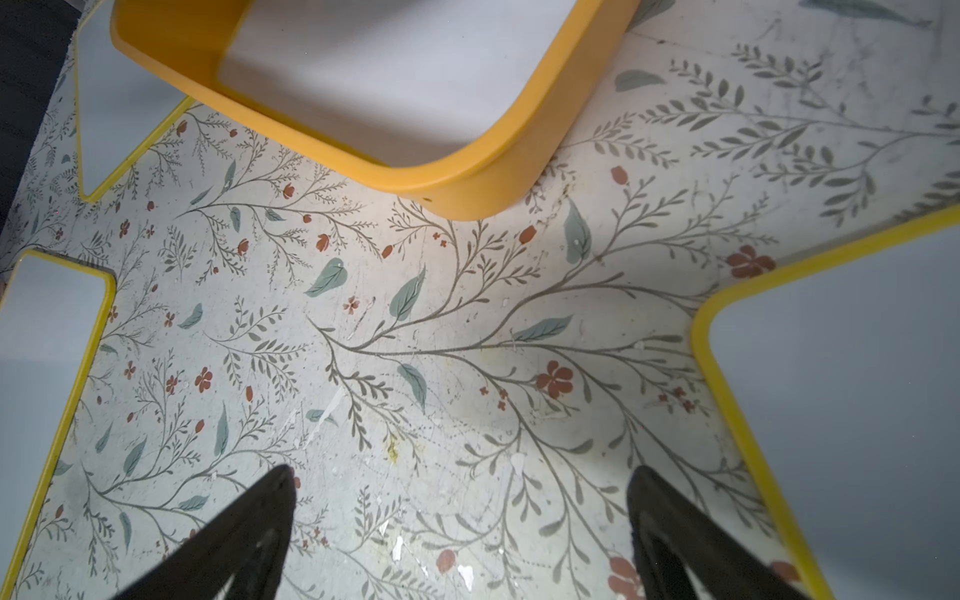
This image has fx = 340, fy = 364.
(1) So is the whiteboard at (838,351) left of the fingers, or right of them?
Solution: right
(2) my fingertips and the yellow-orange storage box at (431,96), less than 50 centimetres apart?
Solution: yep
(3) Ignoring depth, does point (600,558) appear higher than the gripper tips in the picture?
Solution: nope
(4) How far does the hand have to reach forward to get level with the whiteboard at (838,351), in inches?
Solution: approximately 1.6 inches
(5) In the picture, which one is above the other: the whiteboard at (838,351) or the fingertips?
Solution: the whiteboard at (838,351)
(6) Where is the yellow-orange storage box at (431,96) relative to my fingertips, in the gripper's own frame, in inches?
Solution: left: 0.9 inches, then up: 3.8 inches, then forward: 6.9 inches
